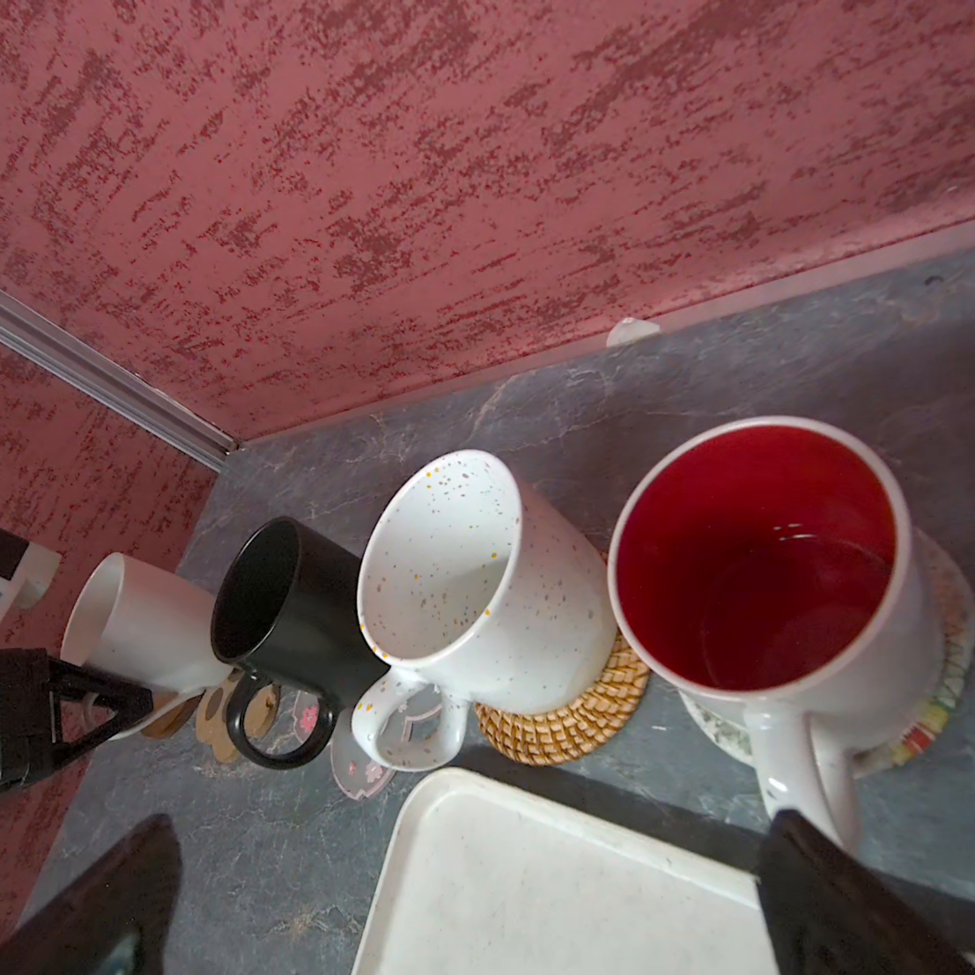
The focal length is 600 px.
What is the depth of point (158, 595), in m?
0.410
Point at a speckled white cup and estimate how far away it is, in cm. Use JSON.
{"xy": [498, 618], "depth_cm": 21.2}
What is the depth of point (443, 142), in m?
0.320
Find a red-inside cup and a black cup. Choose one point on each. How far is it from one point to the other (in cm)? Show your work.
Red-inside cup: pixel (762, 534), depth ≈ 24.0 cm
Black cup: pixel (286, 610), depth ≈ 30.1 cm
Gap across the image ≈ 21.3 cm
Depth gap = 30.1 - 24.0 = 6.1 cm
Distance = √(gap across the image² + depth gap²) = √(21.3² + 6.1²) = 22.2 cm
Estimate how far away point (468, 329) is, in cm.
45.5
